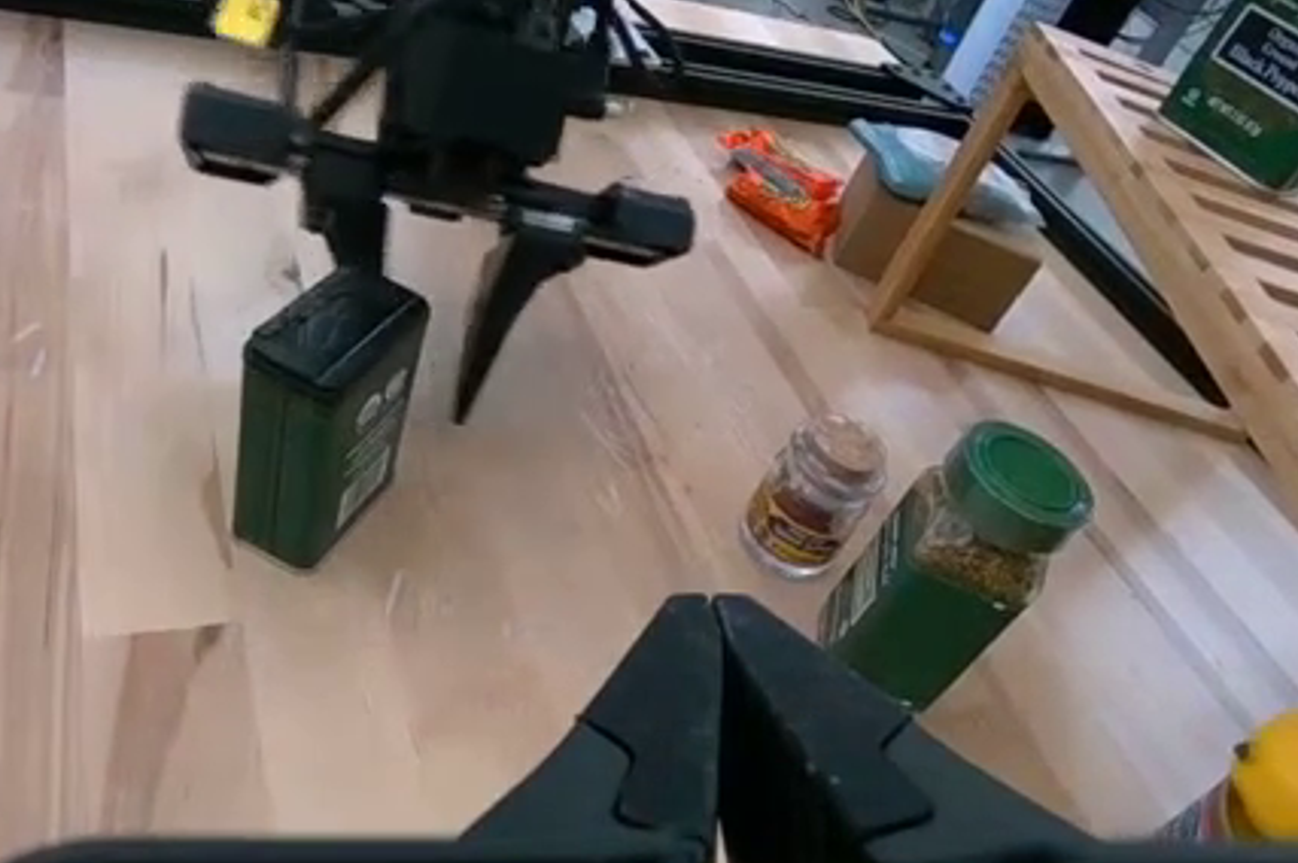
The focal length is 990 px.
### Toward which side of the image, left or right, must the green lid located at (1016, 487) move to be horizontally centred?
left

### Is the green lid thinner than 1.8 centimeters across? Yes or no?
no

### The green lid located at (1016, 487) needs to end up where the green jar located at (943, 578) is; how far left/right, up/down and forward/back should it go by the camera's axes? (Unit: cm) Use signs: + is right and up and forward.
-1.7, -2.9, +1.4

